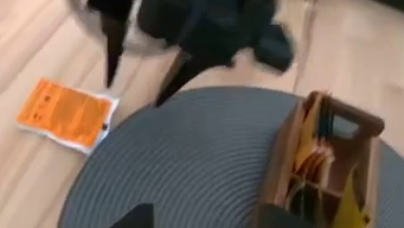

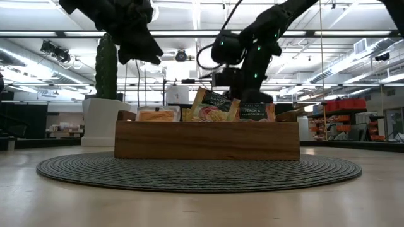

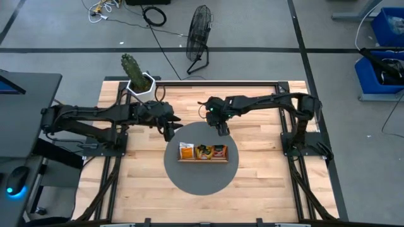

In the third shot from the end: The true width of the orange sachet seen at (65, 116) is 7.8 cm.
